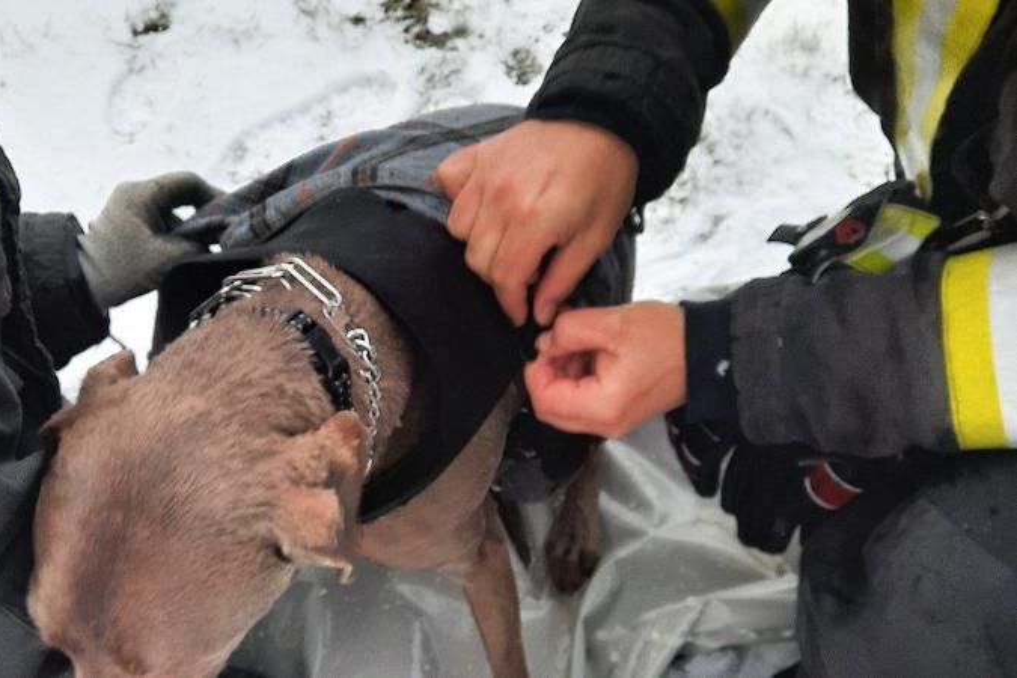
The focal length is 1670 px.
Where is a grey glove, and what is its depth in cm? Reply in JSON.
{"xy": [139, 235], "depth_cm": 161.7}
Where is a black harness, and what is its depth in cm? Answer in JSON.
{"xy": [410, 297], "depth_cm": 129.8}
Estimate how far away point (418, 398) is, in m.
1.367
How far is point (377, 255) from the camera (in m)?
1.312
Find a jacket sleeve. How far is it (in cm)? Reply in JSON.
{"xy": [883, 357], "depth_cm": 124.0}
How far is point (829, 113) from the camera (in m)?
2.064
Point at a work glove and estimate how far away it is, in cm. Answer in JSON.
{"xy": [767, 479], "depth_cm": 148.5}
